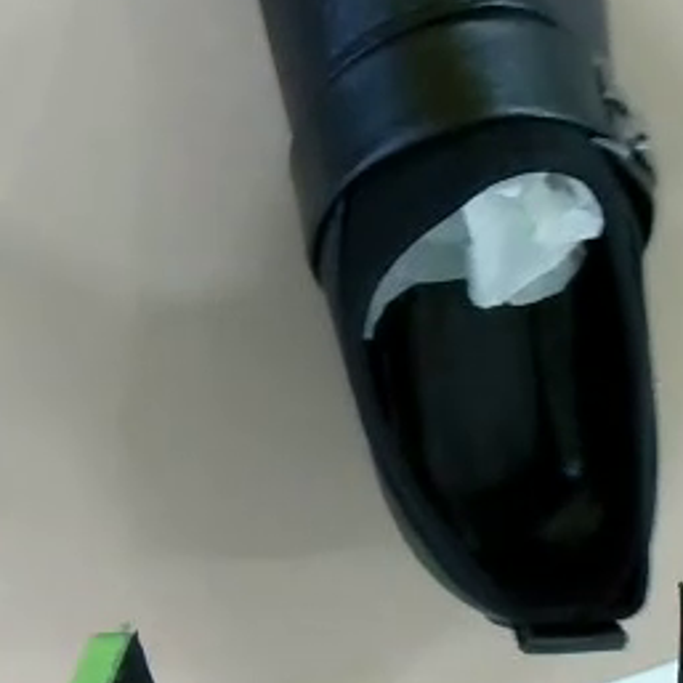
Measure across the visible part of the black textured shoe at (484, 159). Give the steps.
True span ≈ 6.8 cm
Opposite edges: (302, 200), (634, 126)
Apparent span = √((634 − 302)² + (200 − 126)²) = 340 px
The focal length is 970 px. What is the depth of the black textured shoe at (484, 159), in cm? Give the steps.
Depth = focal length × true span ÷ apparent span = 970 × 6.8 ÷ 340 = 19.4 cm
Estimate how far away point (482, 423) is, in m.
0.200
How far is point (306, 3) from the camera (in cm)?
19.2
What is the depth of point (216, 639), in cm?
31.4
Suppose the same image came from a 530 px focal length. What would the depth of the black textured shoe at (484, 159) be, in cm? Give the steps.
Depth = focal length × true span ÷ apparent span = 530 × 6.8 ÷ 340 = 10.6 cm
